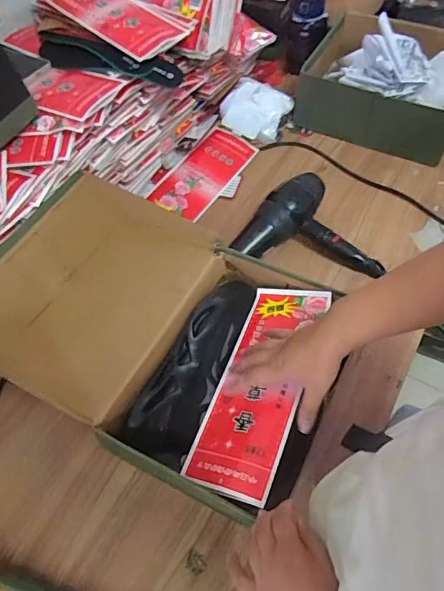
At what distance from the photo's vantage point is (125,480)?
24.95 inches

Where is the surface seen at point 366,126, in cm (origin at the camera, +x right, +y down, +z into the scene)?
(29.9, -35.1, 91.1)

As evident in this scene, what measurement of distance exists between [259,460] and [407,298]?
0.809 ft

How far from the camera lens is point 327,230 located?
30.19 inches

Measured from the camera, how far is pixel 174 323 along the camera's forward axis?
0.60 m

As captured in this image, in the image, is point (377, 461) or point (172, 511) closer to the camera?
point (377, 461)

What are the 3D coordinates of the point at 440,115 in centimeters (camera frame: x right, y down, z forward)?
(40.2, -33.2, 80.6)

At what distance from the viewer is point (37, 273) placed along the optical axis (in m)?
0.70

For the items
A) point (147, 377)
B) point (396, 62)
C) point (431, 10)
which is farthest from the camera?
point (431, 10)

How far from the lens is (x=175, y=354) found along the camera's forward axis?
23.59 inches

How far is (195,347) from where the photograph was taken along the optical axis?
605mm

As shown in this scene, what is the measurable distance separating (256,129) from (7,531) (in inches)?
33.41

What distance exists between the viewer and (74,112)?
26.88 inches

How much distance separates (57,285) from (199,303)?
0.850 feet

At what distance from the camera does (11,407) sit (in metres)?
0.71

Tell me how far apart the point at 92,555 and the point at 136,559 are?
0.192ft

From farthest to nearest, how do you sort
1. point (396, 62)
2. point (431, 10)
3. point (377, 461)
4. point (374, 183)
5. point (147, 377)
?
1. point (431, 10)
2. point (374, 183)
3. point (396, 62)
4. point (147, 377)
5. point (377, 461)

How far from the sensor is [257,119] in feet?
3.08

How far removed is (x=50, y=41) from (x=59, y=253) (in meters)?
0.40

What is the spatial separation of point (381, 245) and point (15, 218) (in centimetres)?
62.7

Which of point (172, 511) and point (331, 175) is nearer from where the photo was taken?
point (172, 511)

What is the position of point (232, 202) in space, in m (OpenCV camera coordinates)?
(0.021, -0.192, 0.902)
